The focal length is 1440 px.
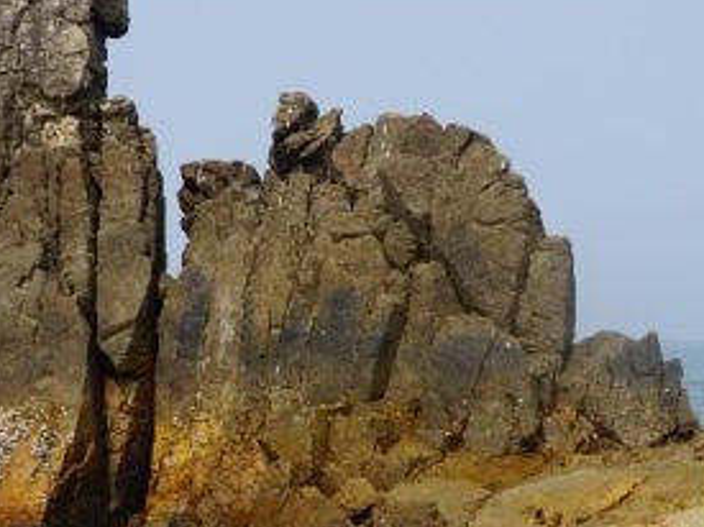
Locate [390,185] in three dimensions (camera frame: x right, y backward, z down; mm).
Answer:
(801, -29503, -1586)

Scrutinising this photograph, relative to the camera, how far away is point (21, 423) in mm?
27665

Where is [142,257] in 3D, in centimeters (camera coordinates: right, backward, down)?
(-421, -2942, -12)

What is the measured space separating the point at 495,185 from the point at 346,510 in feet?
25.1

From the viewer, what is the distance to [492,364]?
26980 millimetres

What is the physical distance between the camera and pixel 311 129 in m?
30.8

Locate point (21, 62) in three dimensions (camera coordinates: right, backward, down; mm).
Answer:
(-6821, -30477, -4155)

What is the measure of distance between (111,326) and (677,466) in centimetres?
1277

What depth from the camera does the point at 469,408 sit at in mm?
26906

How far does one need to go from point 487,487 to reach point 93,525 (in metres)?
8.02

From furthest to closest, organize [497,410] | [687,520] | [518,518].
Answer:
[497,410], [518,518], [687,520]

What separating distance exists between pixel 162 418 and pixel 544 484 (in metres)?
9.95

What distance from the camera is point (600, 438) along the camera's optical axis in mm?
26910

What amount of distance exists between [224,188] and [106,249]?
281cm

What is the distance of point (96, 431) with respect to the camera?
93.0 ft

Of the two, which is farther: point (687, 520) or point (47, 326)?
point (47, 326)

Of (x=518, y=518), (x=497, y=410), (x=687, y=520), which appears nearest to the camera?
(x=687, y=520)

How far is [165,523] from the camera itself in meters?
27.8

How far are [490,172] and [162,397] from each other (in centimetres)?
801

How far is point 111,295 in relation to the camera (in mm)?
29147

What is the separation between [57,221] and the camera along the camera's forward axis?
97.0ft
